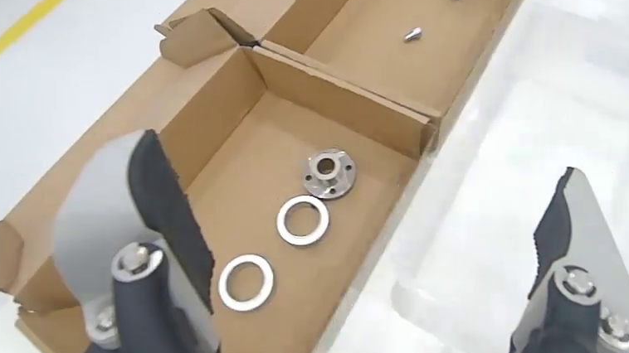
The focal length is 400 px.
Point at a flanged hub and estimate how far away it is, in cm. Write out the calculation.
Pixel: (330, 171)
Edges: (329, 148), (329, 200)
Apparent size = 200 - 148 = 52 px
Physical size ~ 5.1 cm
Depth = focal length * physical size / apparent size = 400 * 5.1 / 52 = 39.2 cm
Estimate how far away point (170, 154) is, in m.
0.394
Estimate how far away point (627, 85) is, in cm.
44.1
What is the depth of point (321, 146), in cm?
42.8
